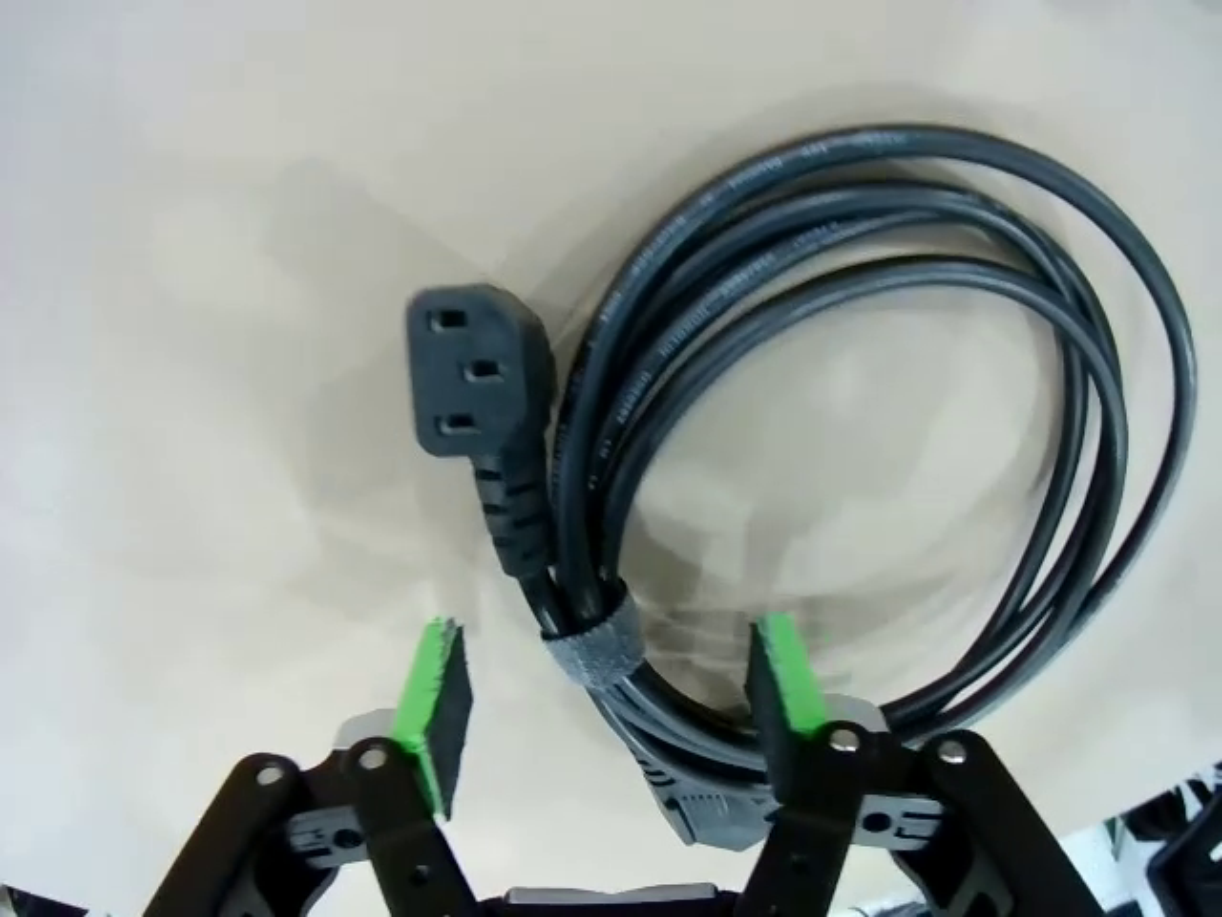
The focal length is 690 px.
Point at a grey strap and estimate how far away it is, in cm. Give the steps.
Position in the image: (589, 640)
Edges: (563, 672), (640, 629)
Apparent size = sqrt((640 - 563)**2 + (672 - 629)**2) = 88 px
Physical size ~ 1.7 cm
Depth = focal length * physical size / apparent size = 690 * 1.7 / 88 = 13.3 cm
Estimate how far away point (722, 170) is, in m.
0.114
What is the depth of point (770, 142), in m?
0.112
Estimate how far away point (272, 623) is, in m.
0.154
